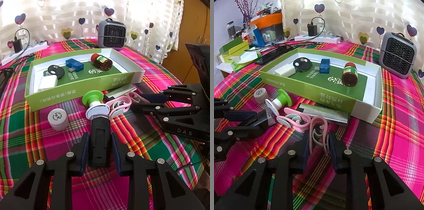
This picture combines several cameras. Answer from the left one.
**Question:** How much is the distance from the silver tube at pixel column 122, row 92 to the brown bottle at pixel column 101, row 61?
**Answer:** Around 9.5 cm.

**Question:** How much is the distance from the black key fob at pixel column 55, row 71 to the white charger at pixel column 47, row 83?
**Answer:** Around 4.6 cm.

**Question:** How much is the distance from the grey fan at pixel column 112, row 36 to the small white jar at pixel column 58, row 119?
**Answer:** Around 35.9 cm.

